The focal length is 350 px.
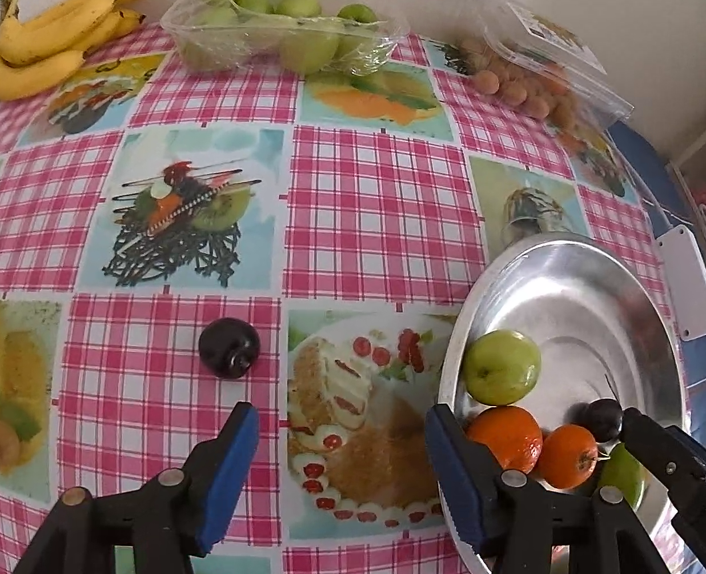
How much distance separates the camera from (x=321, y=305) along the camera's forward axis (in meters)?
0.176

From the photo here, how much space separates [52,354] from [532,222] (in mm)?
318

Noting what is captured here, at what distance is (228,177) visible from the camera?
0.636ft

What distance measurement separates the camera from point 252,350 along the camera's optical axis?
0.476 feet

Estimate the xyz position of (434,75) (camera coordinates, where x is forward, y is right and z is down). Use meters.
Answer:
(0.285, 0.078, -0.203)

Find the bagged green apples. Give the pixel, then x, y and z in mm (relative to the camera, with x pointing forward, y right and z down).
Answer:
(275, 29), at (188, -50, -177)

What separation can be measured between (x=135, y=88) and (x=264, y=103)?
11.8 centimetres

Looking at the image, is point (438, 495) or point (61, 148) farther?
point (61, 148)

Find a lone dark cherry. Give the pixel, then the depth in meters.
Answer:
(228, 348), 0.140 meters

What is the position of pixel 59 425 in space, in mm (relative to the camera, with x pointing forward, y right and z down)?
(123, -152, 68)

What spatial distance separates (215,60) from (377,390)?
251mm

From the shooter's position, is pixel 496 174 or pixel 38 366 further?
pixel 496 174

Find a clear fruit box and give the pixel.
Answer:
(538, 69)

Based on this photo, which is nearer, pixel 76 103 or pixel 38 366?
pixel 38 366

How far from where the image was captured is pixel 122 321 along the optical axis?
15.2 centimetres

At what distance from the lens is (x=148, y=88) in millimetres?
213

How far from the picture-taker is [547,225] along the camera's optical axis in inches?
9.16

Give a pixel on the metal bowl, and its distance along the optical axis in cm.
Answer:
(561, 269), 20.1 cm

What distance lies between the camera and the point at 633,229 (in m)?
0.267

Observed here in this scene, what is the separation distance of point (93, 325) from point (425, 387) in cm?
17.8

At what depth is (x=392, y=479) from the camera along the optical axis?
0.150 metres
